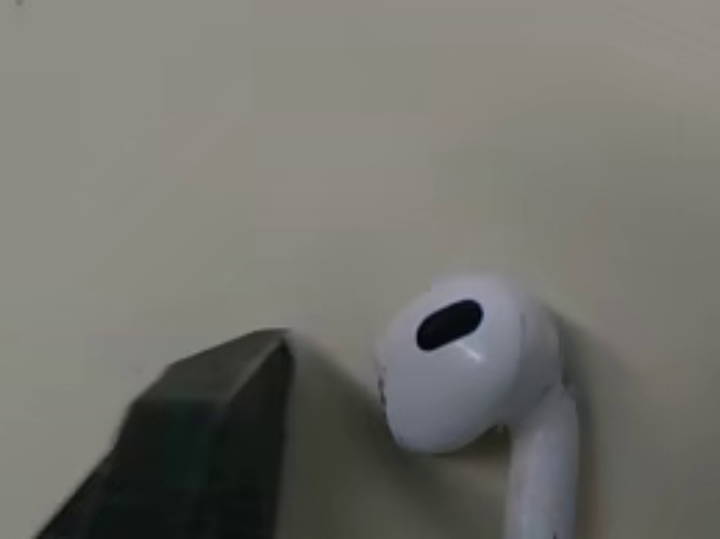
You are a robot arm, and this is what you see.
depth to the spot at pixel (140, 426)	7.7 centimetres
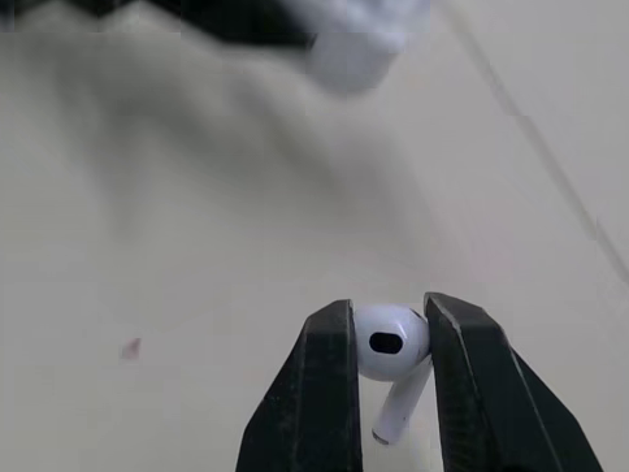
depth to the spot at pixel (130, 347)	18.7 centimetres
